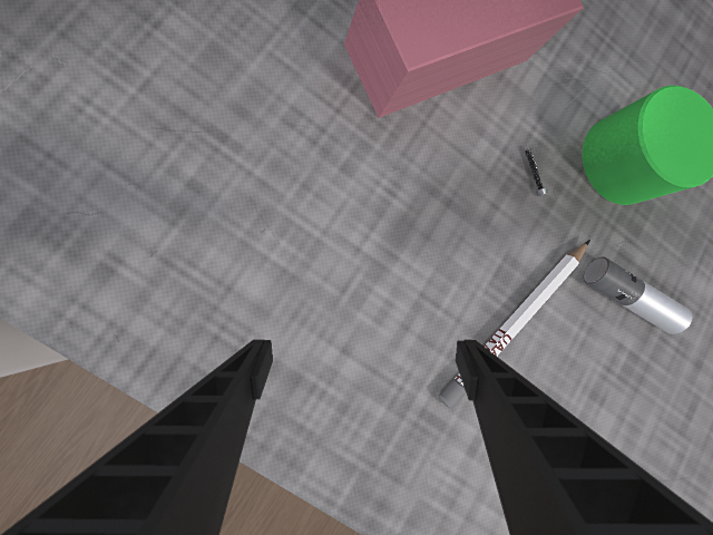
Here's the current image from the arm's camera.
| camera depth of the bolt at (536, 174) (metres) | 0.200 |
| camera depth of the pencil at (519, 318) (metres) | 0.187 |
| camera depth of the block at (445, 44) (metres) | 0.154 |
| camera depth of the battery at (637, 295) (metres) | 0.194 |
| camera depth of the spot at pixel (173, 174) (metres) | 0.167 |
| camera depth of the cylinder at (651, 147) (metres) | 0.178 |
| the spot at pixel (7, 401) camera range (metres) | 0.869 |
